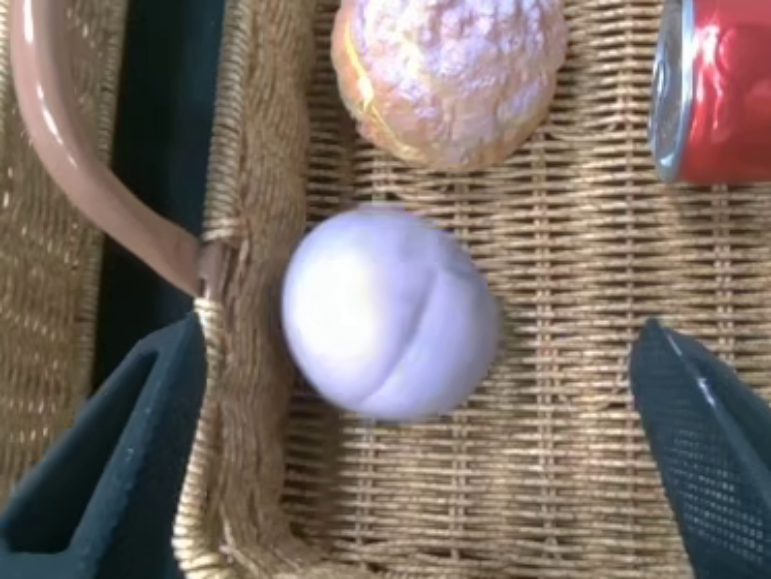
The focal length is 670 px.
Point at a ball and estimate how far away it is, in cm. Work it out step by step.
Pixel: (387, 305)
Opposite edges: (288, 266), (489, 366)
Size in the image = √((489 - 288)² + (366 - 266)²) = 225 px
Real size ≈ 6.8 cm
Depth = focal length × real size / size in the image = 670 × 6.8 / 225 = 20.2 cm
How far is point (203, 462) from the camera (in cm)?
18.2
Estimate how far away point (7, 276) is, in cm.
22.4
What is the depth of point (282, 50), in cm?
22.8
